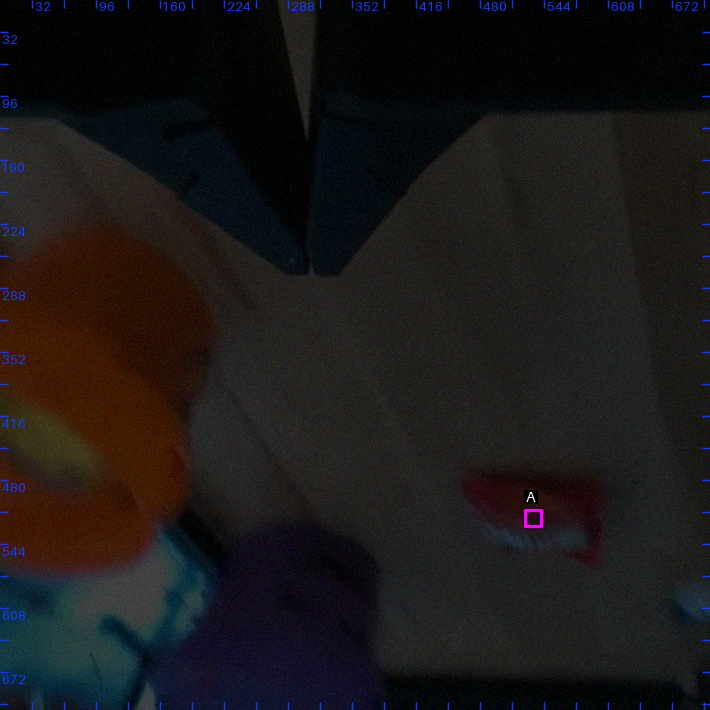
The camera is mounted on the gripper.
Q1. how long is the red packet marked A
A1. 74 mm

